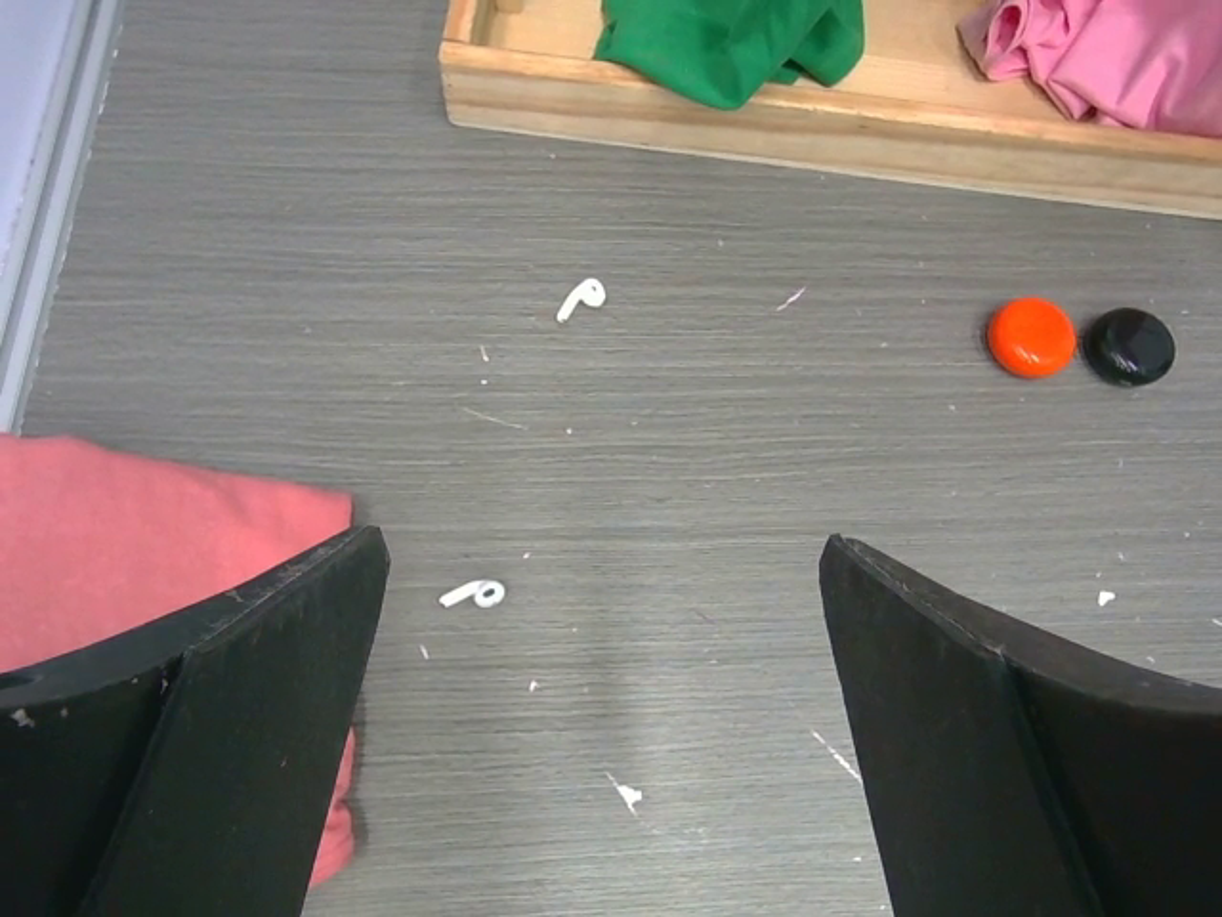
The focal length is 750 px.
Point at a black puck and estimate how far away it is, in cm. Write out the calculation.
Position in the image: (1127, 344)
Endpoints: (1083, 346), (1175, 346)
Size in pixels = 1175 - 1083 = 92 px
Physical size ≈ 5.1 cm
Distance from the camera = focal length * physical size / size in pixels = 750 * 5.1 / 92 = 41.6 cm
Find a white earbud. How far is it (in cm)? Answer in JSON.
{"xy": [587, 295], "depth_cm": 43.5}
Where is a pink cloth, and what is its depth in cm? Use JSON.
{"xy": [1117, 62], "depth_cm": 48.5}
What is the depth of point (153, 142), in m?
0.454
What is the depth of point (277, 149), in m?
0.458
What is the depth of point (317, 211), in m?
0.446
